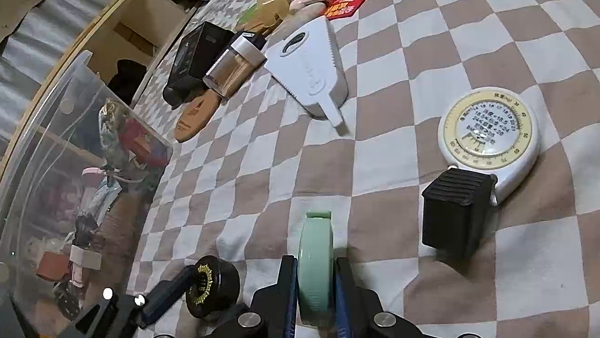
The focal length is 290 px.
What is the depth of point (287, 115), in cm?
24.2
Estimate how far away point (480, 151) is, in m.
0.111
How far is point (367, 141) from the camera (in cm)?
16.9
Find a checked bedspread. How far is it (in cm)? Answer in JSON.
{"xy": [520, 28], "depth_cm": 12.7}
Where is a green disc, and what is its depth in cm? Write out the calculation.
Pixel: (315, 268)
Edge pixels: (297, 269), (333, 268)
Size in the image = sqrt((333 - 297)^2 + (269 - 268)^2) = 36 px
True size: about 1.4 cm
Distance = focal length * true size / size in the image = 290 * 1.4 / 36 = 11.3 cm
